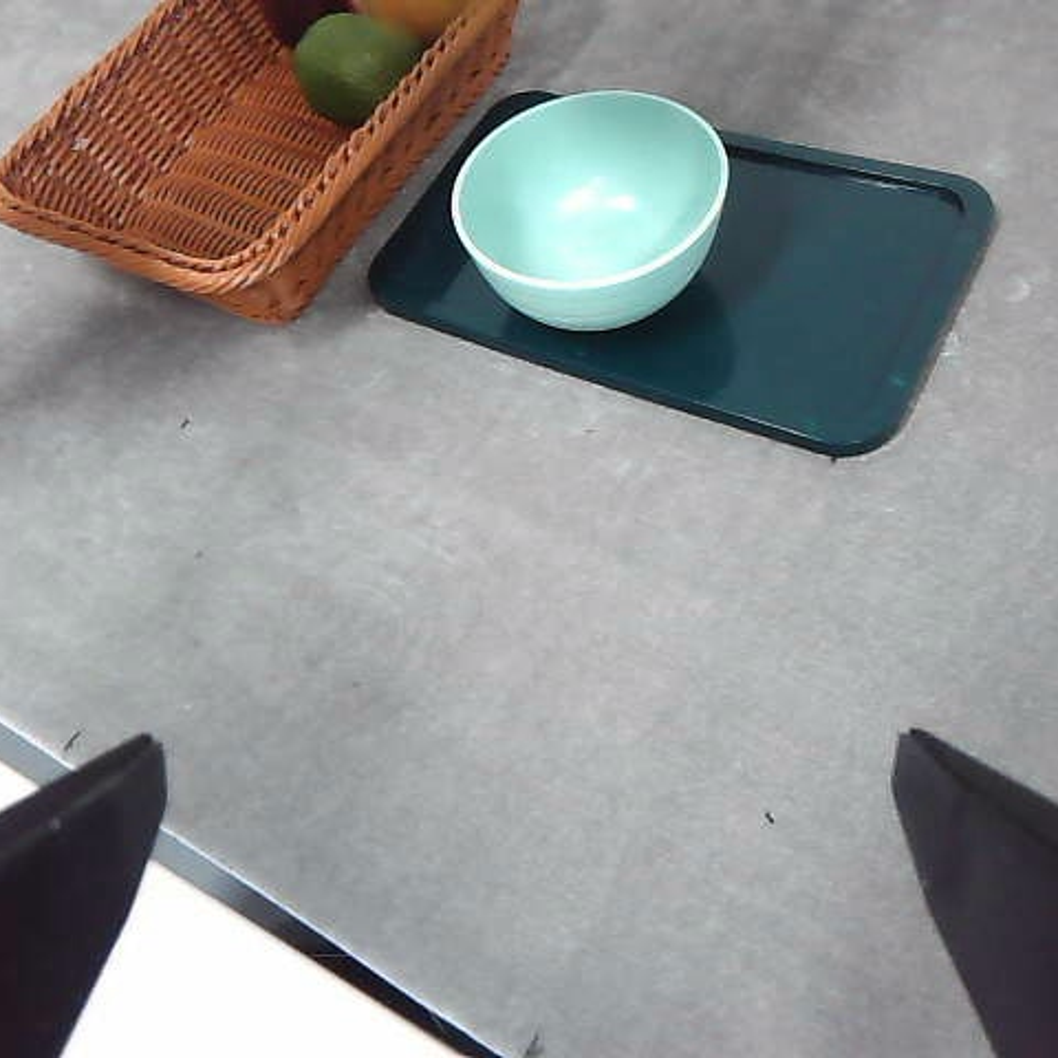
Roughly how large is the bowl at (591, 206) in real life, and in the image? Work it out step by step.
Real size ≈ 11.9 cm
Edges: (488, 282), (710, 127)
Apparent size = sqrt((710 - 488)^2 + (282 - 127)^2) = 271 px
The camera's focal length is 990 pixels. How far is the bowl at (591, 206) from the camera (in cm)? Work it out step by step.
Distance from the camera = focal length * real size / apparent size = 990 * 11.9 / 271 = 43.5 cm
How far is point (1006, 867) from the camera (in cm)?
9.7
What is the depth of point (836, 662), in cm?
36.5
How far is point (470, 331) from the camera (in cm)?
47.5
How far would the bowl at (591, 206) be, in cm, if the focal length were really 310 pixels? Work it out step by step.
Distance from the camera = focal length * real size / apparent size = 310 * 11.9 / 271 = 13.6 cm
